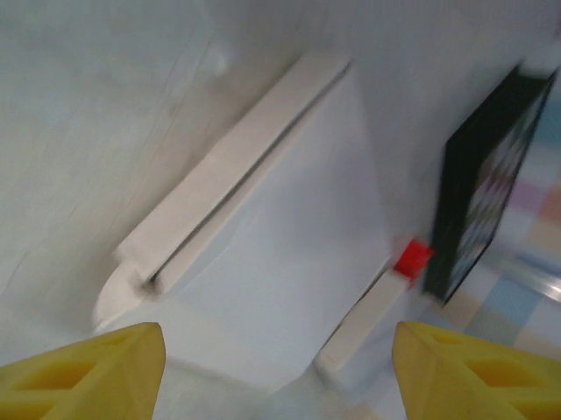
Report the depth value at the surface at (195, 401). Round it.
25cm

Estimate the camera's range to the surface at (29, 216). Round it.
12cm

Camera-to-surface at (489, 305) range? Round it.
78cm

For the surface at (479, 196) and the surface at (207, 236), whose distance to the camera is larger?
the surface at (479, 196)

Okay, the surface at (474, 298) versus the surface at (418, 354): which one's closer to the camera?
the surface at (418, 354)

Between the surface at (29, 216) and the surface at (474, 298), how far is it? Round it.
90cm

